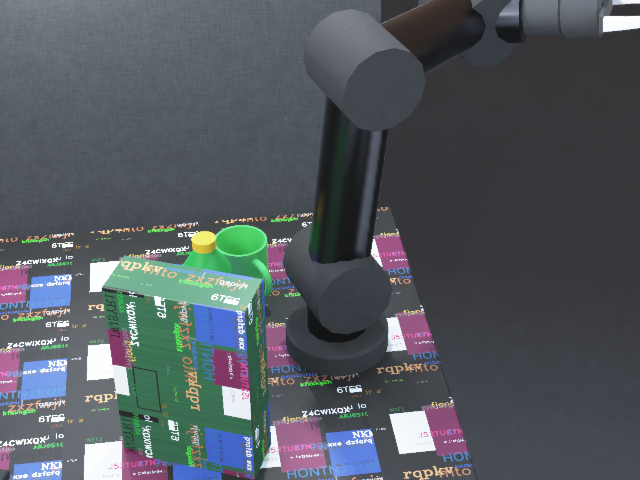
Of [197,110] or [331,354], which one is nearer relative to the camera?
[331,354]

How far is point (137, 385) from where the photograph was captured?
1395 millimetres

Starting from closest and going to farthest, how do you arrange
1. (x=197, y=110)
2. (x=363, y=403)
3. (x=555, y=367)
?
(x=363, y=403), (x=197, y=110), (x=555, y=367)

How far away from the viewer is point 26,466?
1.451m

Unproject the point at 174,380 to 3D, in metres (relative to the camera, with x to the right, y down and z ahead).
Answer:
(-0.160, 0.154, 1.374)

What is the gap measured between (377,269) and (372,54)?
0.290 metres

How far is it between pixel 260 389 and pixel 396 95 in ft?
1.178

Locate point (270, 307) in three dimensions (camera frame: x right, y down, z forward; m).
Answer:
(-0.067, 0.091, 1.688)

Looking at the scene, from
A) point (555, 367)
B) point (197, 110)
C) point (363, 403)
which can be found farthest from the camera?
point (555, 367)

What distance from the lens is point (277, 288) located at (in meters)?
1.722

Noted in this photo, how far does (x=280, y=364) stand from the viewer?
5.224ft

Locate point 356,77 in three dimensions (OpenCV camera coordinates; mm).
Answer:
(39, -175, 1342)

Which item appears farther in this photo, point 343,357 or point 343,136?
point 343,357

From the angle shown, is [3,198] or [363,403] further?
[3,198]

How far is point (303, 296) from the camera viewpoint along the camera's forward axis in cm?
154.8

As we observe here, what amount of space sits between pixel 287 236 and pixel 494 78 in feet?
6.714

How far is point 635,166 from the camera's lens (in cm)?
332.0

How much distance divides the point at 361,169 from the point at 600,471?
4.013ft

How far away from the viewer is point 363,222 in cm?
147.9

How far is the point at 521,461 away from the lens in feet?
8.016

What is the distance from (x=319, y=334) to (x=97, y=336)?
11.81 inches

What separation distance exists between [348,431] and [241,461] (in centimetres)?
14.6

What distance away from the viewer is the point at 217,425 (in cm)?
139.5
